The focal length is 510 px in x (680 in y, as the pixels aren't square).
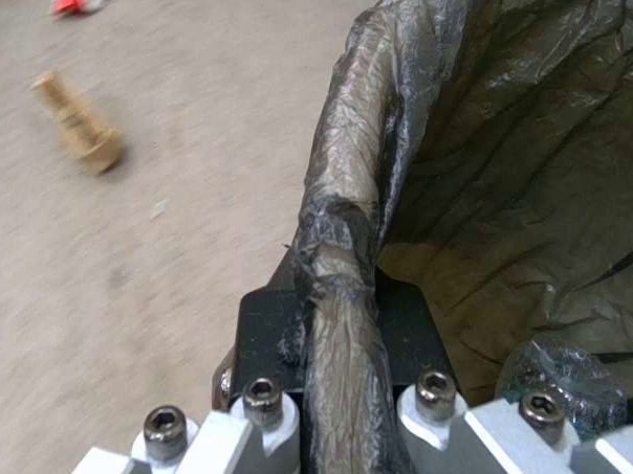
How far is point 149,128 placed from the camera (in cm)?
76.5

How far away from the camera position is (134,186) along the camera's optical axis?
0.691 meters

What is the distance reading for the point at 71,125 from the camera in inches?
29.73

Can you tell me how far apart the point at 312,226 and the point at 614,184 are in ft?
0.451

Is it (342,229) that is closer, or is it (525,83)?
(342,229)

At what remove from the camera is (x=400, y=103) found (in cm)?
14.1

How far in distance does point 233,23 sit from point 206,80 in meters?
0.130

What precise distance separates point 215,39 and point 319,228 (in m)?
0.825

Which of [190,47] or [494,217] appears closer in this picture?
[494,217]

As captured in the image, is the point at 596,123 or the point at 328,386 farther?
the point at 596,123

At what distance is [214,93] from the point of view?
2.602 feet

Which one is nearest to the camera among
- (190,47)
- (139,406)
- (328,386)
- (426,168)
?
(328,386)

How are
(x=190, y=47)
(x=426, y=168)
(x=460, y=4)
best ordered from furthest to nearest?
(x=190, y=47) → (x=426, y=168) → (x=460, y=4)

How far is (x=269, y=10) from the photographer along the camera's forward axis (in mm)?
910

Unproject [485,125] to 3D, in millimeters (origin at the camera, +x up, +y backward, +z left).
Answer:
(30, -187, -60)

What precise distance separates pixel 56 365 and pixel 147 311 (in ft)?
0.349

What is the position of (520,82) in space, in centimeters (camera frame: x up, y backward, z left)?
(4.0, -18.0, -6.9)

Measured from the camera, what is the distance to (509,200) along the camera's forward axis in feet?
0.677

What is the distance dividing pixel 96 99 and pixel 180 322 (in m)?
0.418

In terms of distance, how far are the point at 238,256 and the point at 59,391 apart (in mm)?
222

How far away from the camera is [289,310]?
0.397 feet

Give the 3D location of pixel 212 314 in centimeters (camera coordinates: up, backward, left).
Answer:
(-6.4, -56.1, 11.5)

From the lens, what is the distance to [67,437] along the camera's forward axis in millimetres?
494
